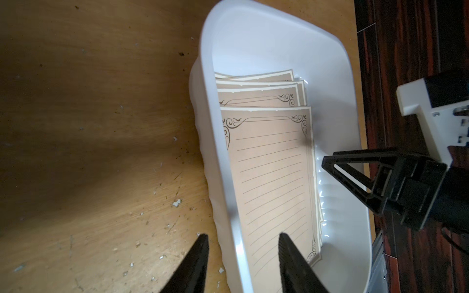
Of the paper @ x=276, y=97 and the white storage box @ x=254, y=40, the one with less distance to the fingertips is the white storage box.
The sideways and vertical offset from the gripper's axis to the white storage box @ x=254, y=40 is 14 mm right and 103 mm up.
